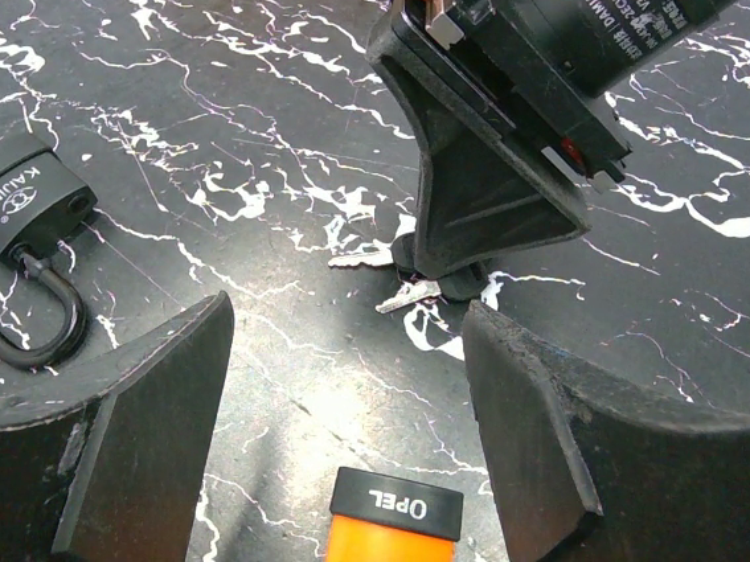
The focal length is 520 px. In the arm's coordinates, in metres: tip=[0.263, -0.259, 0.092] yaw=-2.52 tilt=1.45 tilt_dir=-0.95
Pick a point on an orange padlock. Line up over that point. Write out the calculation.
Orange padlock: at (390, 519)
Spot straight below the gripper: (339, 401)
Gap right in the picture: about 0.017 m
Gap up in the picture: about -0.047 m
Picture right, in the arm's axes = (cos(yaw), sin(yaw)) = (cos(-2.52), sin(-2.52)) = (-0.813, -0.582)
Picture up, in the arm's axes = (-sin(yaw), cos(yaw)) = (0.582, -0.813)
Move = gap right * picture right + gap up * picture up = 0.017 * (-0.813, -0.582) + (-0.047) * (0.582, -0.813) = (-0.041, 0.028) m
Target = tip + move = (0.263, -0.259) + (-0.041, 0.028) = (0.222, -0.231) m
Distance to move = sqrt((-0.041)^2 + 0.028^2) = 0.050 m
Lined up to begin with (within 0.02 m)? 0.050 >= 0.02, so no
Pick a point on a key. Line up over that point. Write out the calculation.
Key: at (410, 294)
Spot straight below the gripper: (339, 401)
Gap right in the picture: about 0.032 m
Gap up in the picture: about 0.051 m
Picture right, in the arm's axes = (cos(yaw), sin(yaw)) = (cos(-2.52), sin(-2.52)) = (-0.813, -0.582)
Picture up, in the arm's axes = (-sin(yaw), cos(yaw)) = (0.582, -0.813)
Move = gap right * picture right + gap up * picture up = 0.032 * (-0.813, -0.582) + 0.051 * (0.582, -0.813) = (0.004, -0.060) m
Target = tip + move = (0.263, -0.259) + (0.004, -0.060) = (0.267, -0.319) m
Distance to move = sqrt(0.004^2 + (-0.060)^2) = 0.060 m
Lined up to begin with (within 0.02 m)? 0.060 >= 0.02, so no
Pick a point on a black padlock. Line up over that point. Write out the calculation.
Black padlock: at (17, 201)
Spot straight below the gripper: (339, 401)
Gap right in the picture: about -0.153 m
Gap up in the picture: about 0.081 m
Picture right, in the arm's axes = (cos(yaw), sin(yaw)) = (cos(-2.52), sin(-2.52)) = (-0.813, -0.582)
Picture up, in the arm's axes = (-sin(yaw), cos(yaw)) = (0.582, -0.813)
Move = gap right * picture right + gap up * picture up = -0.153 * (-0.813, -0.582) + 0.081 * (0.582, -0.813) = (0.172, 0.023) m
Target = tip + move = (0.263, -0.259) + (0.172, 0.023) = (0.435, -0.236) m
Distance to move = sqrt(0.172^2 + 0.023^2) = 0.174 m
Lined up to begin with (within 0.02 m)? 0.174 >= 0.02, so no
